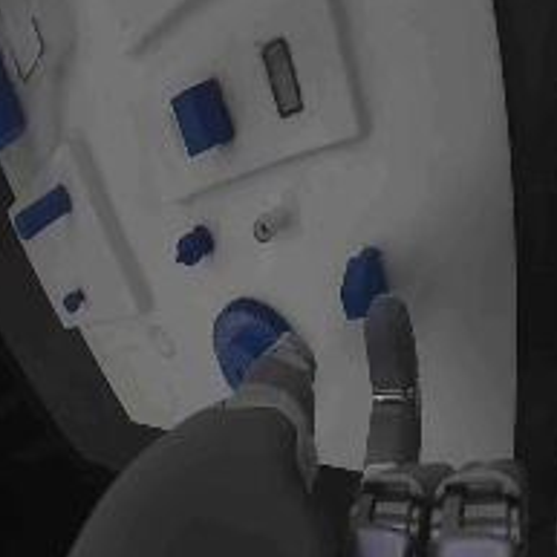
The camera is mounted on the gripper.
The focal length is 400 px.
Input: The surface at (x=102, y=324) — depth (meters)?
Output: 0.331
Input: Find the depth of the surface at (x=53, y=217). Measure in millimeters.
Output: 248
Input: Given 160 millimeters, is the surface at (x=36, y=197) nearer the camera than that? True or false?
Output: False
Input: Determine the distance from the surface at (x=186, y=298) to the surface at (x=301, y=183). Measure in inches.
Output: 4.4
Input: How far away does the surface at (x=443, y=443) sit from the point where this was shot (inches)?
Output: 7.2
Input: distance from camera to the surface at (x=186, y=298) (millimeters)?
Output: 254
